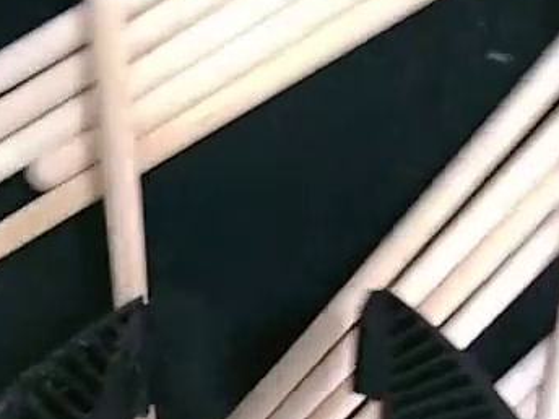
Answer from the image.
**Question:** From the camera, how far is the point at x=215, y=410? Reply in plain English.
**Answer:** It's roughly 13.8cm from the lens.

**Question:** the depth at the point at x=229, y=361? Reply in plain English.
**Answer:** The depth is 13.7cm.

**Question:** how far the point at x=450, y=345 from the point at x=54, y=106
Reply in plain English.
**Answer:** Straight line: 7.4cm.

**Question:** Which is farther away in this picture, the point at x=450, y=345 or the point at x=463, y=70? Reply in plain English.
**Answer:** The point at x=463, y=70, by depth.

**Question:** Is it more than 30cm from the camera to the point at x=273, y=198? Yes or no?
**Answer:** no

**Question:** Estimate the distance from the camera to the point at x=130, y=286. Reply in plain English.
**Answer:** That's 12.8cm.

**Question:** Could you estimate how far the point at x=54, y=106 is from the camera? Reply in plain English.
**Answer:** Close to 12.0cm.

